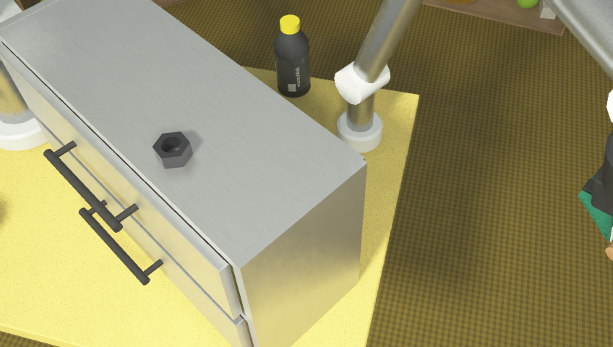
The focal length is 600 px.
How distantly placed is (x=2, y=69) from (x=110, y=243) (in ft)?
1.046

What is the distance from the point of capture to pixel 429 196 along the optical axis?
1.789 meters

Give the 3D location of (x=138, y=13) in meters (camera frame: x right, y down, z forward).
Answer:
(-0.207, -0.197, 0.743)

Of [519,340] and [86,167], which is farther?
[519,340]

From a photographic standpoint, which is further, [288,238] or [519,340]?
[519,340]

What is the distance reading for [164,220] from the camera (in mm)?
583

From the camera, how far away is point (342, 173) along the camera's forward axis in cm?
58.3

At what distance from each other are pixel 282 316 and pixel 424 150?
131.3 centimetres

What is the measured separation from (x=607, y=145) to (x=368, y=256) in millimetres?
381

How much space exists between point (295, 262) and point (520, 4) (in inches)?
77.97

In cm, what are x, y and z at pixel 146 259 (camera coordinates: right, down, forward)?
(-21.9, 11.7, 82.5)

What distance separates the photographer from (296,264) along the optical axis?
609 millimetres

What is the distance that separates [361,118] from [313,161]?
0.996ft

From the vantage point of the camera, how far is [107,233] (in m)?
0.767

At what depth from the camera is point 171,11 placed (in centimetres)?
235.9

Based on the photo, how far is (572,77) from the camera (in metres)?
2.067

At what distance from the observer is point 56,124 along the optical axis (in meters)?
0.730

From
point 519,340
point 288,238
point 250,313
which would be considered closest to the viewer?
point 288,238

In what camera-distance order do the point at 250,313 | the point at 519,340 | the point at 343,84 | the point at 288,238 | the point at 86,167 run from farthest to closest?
the point at 519,340, the point at 343,84, the point at 86,167, the point at 250,313, the point at 288,238

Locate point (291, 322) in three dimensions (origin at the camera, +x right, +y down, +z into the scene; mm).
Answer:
(-17, 172, 696)

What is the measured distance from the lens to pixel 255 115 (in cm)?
63.3

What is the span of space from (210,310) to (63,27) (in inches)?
15.06
